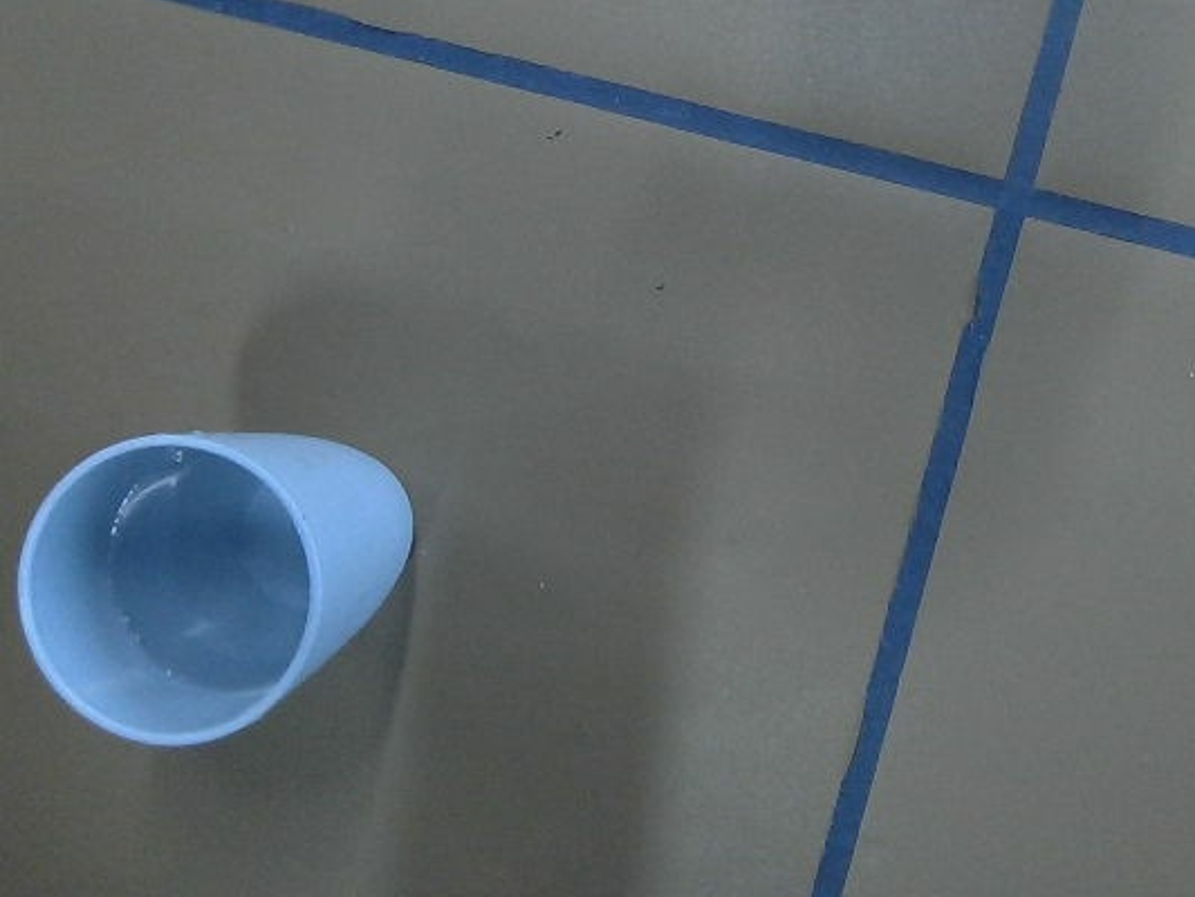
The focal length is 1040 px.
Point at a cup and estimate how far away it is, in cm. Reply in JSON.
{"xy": [202, 566], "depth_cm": 33.2}
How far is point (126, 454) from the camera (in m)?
0.267
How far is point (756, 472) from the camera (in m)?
0.359
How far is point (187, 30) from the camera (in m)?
0.369
